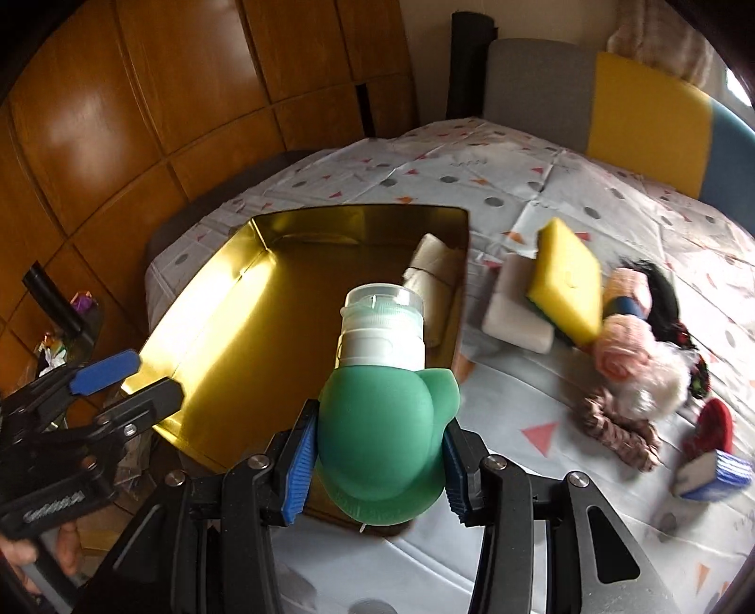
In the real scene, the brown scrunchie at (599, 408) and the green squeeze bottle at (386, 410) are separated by 16.9 centimetres, point to point.
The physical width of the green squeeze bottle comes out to 4.9 centimetres.
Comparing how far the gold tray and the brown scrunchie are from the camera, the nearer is the brown scrunchie.
